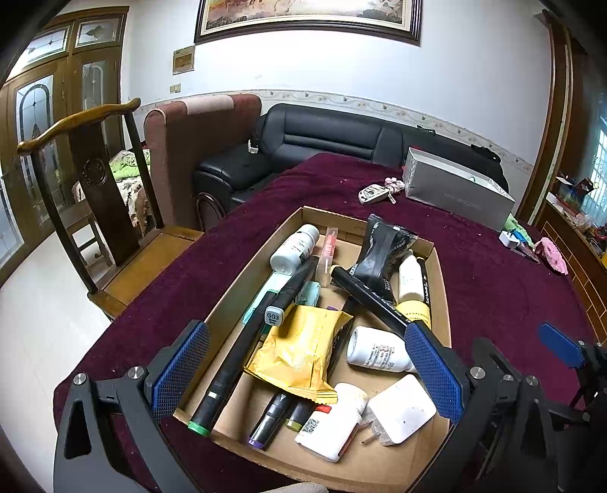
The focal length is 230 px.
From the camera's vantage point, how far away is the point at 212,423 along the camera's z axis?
0.103m

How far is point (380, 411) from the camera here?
134 mm

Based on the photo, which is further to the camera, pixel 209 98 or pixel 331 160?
pixel 209 98

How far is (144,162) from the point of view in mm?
596

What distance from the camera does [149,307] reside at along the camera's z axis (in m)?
0.201

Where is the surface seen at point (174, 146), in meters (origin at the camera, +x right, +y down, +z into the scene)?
(-0.672, -0.568, 0.964)

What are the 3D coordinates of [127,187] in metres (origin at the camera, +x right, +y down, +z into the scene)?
(-1.235, -0.483, 1.224)

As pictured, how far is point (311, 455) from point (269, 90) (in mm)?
2023

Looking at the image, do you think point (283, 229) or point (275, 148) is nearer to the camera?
point (283, 229)

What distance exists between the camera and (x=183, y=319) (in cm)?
19.8

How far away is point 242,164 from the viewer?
1255mm

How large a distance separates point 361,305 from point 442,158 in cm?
57.3

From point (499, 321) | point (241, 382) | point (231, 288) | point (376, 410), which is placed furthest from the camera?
point (499, 321)

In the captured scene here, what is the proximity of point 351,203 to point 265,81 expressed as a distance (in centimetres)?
168.6

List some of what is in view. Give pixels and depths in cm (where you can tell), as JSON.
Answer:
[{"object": "wooden chair", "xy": [99, 189]}, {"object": "shallow cardboard tray", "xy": [436, 291], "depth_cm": 24.0}, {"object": "black pouch", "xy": [381, 246], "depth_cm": 24.7}, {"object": "white charger", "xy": [402, 410], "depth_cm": 13.4}, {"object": "black sofa", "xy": [323, 136], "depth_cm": 137.3}, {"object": "yellow packet", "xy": [300, 349], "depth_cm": 15.2}]

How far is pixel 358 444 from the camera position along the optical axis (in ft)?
0.430

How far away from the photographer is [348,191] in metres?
0.470

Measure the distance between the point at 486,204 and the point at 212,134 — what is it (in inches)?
54.72
